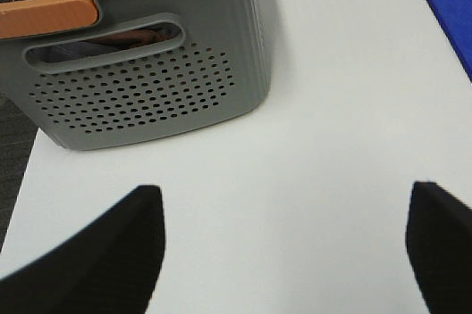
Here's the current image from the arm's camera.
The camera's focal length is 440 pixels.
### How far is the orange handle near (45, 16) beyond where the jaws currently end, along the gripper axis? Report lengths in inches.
About 7.9 in along the axis.

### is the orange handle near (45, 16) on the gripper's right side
No

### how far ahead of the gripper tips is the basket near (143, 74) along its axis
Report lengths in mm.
About 259 mm, forward only.

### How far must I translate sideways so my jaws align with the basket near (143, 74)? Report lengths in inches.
Looks like 4.6 in left.

